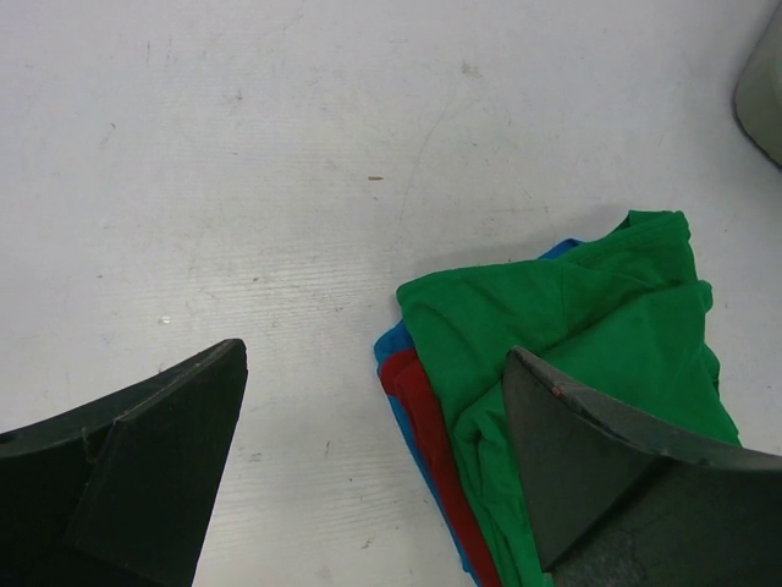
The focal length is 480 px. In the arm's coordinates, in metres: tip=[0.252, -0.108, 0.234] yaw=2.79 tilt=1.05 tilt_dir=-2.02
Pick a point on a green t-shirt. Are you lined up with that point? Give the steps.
Green t-shirt: at (615, 311)
Going straight down, the gripper lands at: (336, 365)
Error right in the picture ≈ 0.178 m
Error up in the picture ≈ 0.035 m
Picture right, in the arm's axes = (cos(yaw), sin(yaw)) = (cos(2.79), sin(2.79)) = (-0.939, 0.344)
Picture up, in the arm's axes = (-sin(yaw), cos(yaw)) = (-0.344, -0.939)
Move = error right × picture right + error up × picture up = 0.178 × (-0.939, 0.344) + 0.035 × (-0.344, -0.939) = (-0.179, 0.028) m
Goal = tip + move = (0.252, -0.108) + (-0.179, 0.028) = (0.073, -0.080) m
Length of the move = √((-0.179)² + 0.028²) = 0.181 m
Lined up (within 0.02 m)? 0.181 ≥ 0.02, so no
